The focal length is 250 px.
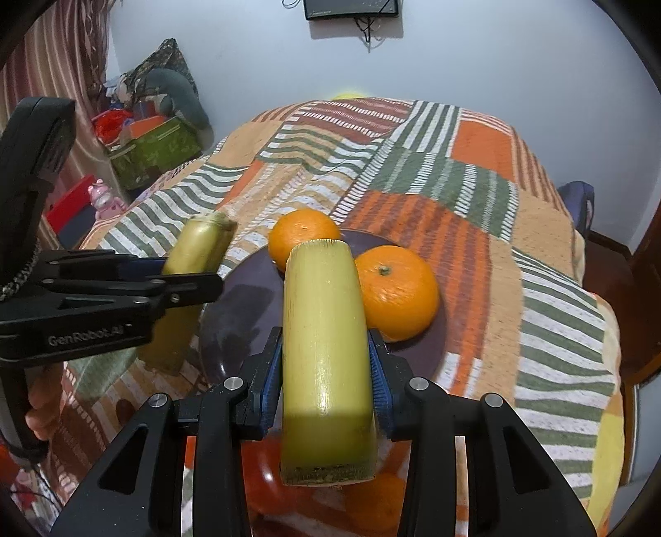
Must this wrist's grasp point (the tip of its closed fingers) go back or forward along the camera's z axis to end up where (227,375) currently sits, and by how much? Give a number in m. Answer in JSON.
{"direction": "forward", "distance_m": 0.040}

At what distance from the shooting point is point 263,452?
10.8 cm

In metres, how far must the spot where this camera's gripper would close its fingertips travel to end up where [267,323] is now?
0.090

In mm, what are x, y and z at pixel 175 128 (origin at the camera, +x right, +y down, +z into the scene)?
(-873, -862, 1143)

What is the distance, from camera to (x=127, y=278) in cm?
13.3

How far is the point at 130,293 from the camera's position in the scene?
3.55 inches

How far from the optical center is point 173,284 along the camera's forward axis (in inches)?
4.77

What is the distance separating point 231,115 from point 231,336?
1.488 meters

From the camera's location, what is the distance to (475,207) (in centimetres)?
27.4

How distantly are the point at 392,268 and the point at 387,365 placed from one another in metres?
0.082

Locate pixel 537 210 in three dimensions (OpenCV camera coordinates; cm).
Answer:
(31.0, -9.3, 26.4)

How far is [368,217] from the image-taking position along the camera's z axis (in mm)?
277

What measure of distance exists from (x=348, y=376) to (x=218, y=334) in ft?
0.474

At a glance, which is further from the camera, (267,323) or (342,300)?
(267,323)

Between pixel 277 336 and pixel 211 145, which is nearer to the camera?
pixel 277 336

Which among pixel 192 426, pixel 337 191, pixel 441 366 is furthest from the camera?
pixel 337 191

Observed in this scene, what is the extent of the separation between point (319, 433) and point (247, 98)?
1.520 m

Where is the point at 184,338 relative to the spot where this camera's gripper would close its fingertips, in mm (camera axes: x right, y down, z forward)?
(-93, 6, 18)

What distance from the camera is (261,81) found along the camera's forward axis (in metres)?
1.028

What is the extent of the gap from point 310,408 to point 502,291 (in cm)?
20.3

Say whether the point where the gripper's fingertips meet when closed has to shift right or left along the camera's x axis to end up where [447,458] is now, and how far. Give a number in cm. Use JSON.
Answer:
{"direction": "right", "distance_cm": 2.9}

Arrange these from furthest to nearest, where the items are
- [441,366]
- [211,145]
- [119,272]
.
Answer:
[211,145]
[441,366]
[119,272]

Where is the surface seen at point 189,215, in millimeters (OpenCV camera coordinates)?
(-203, -90, 344)

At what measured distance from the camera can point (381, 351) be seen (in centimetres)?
9.5

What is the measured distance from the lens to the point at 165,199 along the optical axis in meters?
0.336

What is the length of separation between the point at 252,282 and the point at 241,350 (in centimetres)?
6.8

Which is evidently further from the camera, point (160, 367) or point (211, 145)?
point (211, 145)
